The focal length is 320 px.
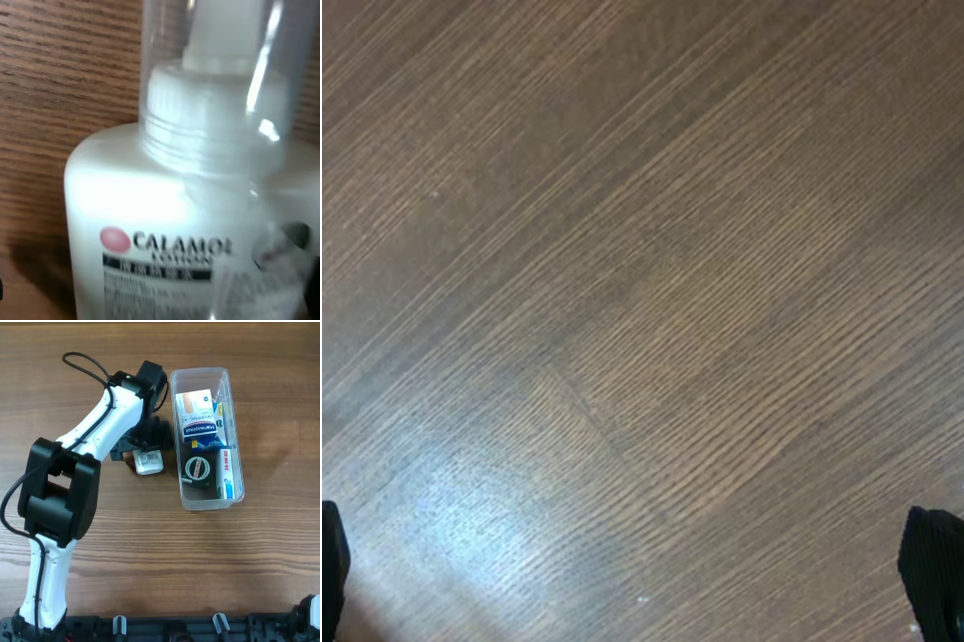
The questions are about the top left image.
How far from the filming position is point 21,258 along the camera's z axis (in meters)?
0.107

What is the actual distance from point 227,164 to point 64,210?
0.182ft

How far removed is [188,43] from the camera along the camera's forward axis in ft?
0.239

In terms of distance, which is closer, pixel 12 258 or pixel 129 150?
pixel 129 150

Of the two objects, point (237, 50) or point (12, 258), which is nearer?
point (237, 50)

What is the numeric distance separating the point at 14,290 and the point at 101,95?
0.266ft

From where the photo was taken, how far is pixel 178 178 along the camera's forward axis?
6.7 cm

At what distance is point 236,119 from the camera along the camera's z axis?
0.226 ft

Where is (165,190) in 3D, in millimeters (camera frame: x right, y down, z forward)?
(1, 6, 65)

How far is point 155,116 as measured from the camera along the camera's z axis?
7.2 centimetres

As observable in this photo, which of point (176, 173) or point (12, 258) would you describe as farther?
point (12, 258)

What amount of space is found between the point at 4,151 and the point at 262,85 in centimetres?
7.1

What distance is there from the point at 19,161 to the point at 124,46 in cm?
4.5

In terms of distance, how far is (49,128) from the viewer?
8.7 cm

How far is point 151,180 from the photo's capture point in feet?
0.217

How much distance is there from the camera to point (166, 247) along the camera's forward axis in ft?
0.219

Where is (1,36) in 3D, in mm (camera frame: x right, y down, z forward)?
(-38, -30, 76)

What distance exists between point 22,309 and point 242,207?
0.100 meters

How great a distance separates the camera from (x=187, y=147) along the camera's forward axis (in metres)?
0.069

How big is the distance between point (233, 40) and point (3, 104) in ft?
0.198

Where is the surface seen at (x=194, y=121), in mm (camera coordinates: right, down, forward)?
(7, -8, 68)
